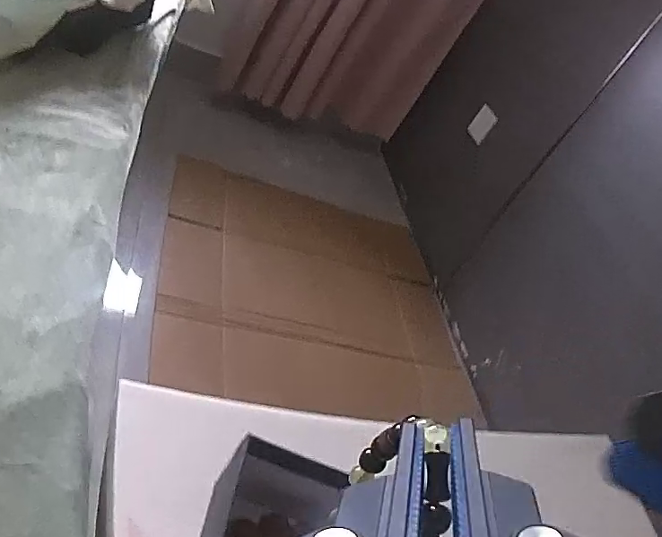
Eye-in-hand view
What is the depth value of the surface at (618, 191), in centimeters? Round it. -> The surface at (618, 191) sits about 96 centimeters away.
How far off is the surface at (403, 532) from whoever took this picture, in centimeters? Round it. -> 8 centimeters from the camera.
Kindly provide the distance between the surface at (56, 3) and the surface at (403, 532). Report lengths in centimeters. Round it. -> It's about 60 centimeters.
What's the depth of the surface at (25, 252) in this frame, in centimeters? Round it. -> Looks like 35 centimeters.
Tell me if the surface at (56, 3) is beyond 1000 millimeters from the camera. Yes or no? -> No.
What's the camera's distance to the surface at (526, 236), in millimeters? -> About 1168 millimeters.
